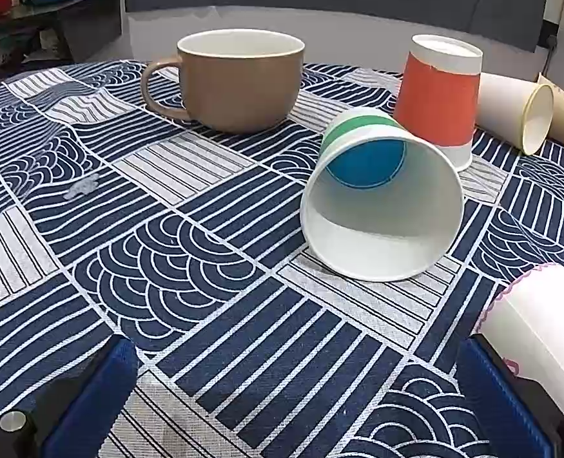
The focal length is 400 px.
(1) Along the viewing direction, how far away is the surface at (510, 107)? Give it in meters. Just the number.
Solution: 0.310
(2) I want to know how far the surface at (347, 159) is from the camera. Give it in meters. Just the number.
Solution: 0.241
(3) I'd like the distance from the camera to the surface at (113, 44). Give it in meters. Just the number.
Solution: 0.913
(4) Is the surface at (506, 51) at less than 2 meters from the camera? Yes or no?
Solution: Yes
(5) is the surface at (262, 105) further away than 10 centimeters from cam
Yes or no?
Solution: Yes
